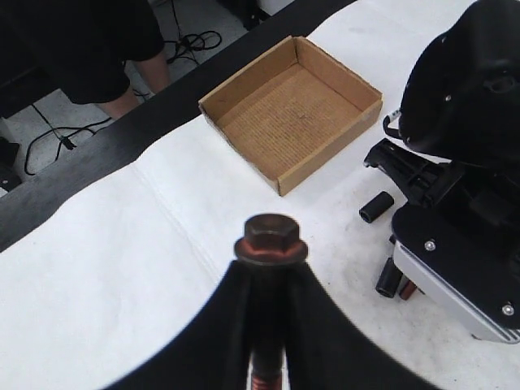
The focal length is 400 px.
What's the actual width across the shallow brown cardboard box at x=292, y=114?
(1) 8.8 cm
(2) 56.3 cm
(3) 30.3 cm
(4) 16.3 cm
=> 4
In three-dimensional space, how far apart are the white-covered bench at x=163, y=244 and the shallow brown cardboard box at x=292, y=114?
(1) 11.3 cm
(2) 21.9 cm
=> 2
